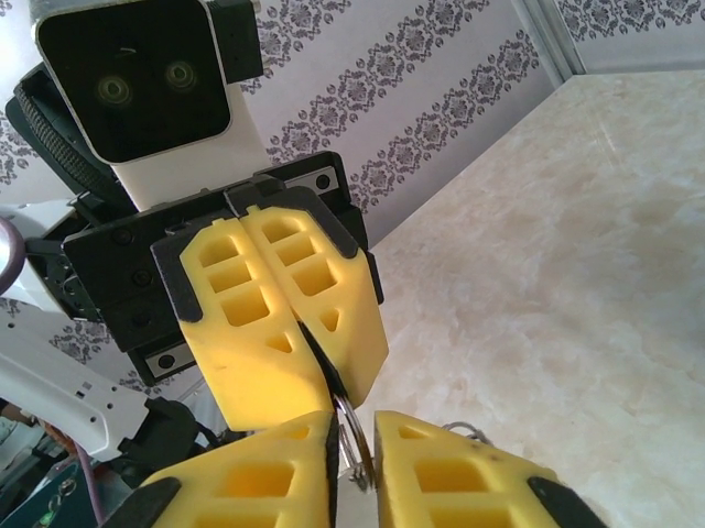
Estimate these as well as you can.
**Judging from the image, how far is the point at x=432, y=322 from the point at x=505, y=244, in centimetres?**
12.6 cm.

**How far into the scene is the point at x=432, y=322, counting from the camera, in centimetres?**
49.5 cm.

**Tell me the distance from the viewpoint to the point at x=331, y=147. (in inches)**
28.0 in.

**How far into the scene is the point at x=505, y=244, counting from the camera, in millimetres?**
508 mm.

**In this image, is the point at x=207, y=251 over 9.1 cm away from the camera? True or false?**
True.

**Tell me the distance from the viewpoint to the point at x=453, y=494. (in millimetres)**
60 mm.

